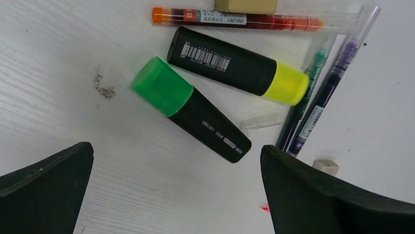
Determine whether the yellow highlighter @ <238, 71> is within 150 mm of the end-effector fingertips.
Yes

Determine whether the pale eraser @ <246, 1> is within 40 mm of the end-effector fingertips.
No

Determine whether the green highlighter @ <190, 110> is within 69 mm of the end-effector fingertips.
Yes

